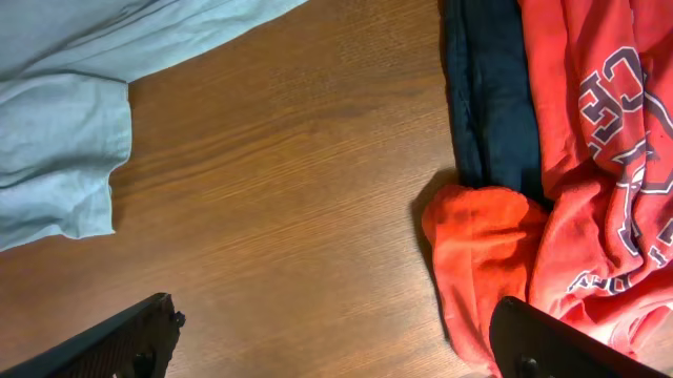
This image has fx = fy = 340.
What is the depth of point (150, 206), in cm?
30.4
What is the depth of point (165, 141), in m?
0.29
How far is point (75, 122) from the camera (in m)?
0.29
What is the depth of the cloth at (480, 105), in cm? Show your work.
Real span ≈ 6.6 cm
Endpoints: (451, 110), (531, 98)
Apparent span = √((531 − 451)² + (110 − 98)²) = 81 px
Depth = focal length × real span / apparent span = 340 × 6.6 / 81 = 27.7 cm
